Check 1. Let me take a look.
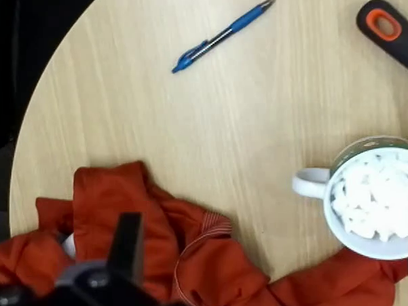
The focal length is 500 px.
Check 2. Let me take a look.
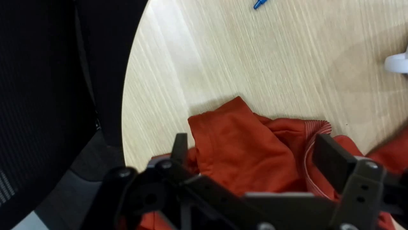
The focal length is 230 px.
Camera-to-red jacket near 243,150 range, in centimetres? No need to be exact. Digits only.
35
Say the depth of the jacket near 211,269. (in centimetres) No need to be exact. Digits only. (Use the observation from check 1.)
62
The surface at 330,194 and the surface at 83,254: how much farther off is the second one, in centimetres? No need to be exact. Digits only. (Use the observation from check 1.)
9
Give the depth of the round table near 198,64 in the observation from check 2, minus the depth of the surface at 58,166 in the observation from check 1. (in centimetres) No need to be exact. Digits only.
-33
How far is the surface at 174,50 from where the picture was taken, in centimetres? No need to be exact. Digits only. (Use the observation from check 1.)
61
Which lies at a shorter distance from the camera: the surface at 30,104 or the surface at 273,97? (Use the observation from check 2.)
surface at 273,97
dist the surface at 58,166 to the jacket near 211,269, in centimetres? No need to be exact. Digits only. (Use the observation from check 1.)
26
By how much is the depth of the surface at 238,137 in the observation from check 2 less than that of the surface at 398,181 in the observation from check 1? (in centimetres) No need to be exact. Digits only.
20
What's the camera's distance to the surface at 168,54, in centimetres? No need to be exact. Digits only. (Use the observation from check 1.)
62
